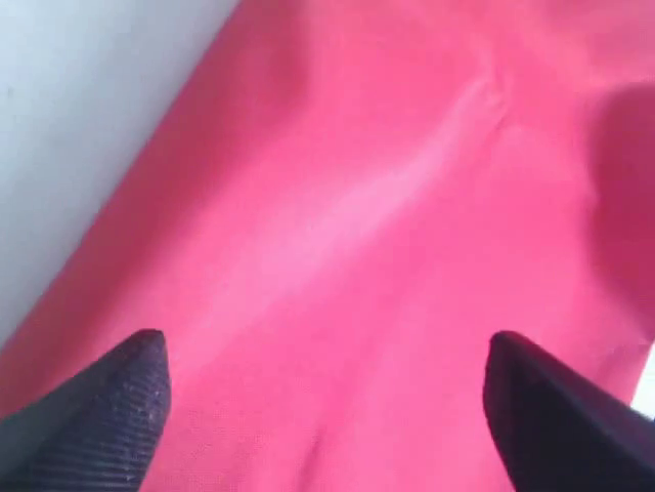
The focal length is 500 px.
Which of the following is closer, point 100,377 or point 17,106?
point 100,377

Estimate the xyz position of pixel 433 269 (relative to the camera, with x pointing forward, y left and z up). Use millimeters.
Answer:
(257, -55, -22)

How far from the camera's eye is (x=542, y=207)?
0.946ft

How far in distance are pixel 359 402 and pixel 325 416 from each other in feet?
0.06

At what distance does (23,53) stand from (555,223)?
0.889 feet

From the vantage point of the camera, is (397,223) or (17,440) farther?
(397,223)

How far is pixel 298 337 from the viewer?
0.22 m

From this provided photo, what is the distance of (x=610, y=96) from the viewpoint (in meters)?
0.28

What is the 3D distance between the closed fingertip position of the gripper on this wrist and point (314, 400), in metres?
0.12

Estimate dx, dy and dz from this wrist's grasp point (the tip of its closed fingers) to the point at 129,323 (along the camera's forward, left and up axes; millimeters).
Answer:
(60, 71, -1)

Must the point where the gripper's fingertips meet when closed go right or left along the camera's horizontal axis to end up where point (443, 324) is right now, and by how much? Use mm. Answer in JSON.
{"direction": "right", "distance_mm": 60}

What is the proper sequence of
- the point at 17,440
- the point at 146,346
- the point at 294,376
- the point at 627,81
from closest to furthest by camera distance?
the point at 17,440 < the point at 146,346 < the point at 294,376 < the point at 627,81

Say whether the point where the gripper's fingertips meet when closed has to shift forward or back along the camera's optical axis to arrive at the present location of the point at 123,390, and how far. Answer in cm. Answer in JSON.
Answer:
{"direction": "back", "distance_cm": 3.1}

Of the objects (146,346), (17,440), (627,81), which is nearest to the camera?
(17,440)

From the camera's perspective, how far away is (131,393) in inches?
3.56

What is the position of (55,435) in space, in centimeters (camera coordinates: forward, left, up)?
(7.3, 3.9, -3.0)

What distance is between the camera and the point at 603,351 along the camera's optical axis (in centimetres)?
32.0

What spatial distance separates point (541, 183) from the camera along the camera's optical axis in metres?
0.29

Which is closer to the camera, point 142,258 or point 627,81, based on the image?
point 142,258

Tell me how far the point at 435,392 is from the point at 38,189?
20.8 cm

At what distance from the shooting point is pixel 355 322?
239mm

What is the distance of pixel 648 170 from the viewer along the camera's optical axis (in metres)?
0.29

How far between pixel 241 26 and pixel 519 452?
0.515 ft

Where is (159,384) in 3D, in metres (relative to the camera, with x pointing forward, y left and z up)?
(0.103, 0.034, -0.032)

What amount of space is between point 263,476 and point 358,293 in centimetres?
9.1

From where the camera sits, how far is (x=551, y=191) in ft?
0.95

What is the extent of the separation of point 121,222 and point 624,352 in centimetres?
30.8
